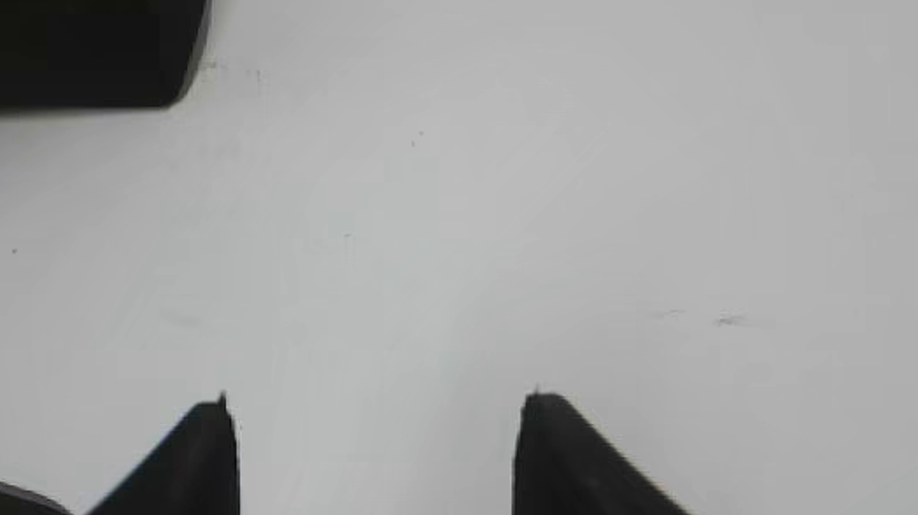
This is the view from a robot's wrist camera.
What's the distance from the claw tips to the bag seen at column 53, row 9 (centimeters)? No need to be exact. About 34 centimeters
